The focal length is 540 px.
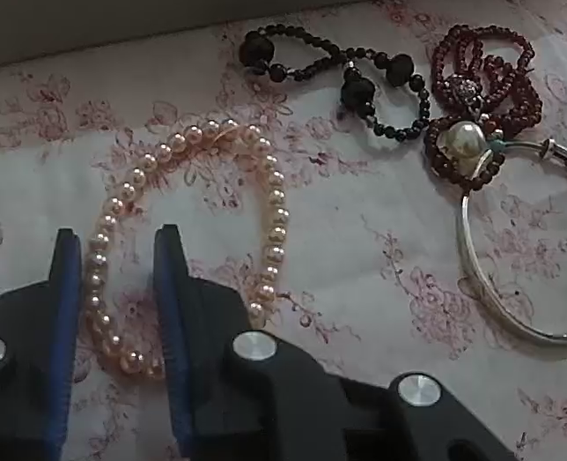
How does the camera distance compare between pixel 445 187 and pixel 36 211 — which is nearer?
pixel 36 211

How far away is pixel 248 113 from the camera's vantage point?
15.5 centimetres

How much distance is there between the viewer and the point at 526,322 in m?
0.144

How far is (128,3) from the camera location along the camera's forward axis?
14.2 cm

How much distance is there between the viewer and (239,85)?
16.0 centimetres

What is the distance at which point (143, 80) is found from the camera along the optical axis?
15.3cm

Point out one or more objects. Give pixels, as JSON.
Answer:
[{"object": "silver bangle", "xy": [542, 243]}, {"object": "pink pearl bracelet", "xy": [190, 236]}]

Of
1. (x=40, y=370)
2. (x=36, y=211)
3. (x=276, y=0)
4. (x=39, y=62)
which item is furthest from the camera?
(x=276, y=0)

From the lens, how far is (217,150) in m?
0.147

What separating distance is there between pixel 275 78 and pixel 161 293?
0.269 feet

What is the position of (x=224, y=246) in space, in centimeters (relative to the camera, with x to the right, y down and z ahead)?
(-1.5, 0.4, 13.5)

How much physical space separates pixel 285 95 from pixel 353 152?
0.027m

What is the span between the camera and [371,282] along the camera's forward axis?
139mm

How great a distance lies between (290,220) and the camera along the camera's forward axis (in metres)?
0.142

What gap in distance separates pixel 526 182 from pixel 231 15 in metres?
0.113

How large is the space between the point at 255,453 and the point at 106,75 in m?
0.120

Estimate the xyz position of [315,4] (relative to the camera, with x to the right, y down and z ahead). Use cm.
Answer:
(1.4, -7.7, 17.9)

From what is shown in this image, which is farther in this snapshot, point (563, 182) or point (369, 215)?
point (563, 182)
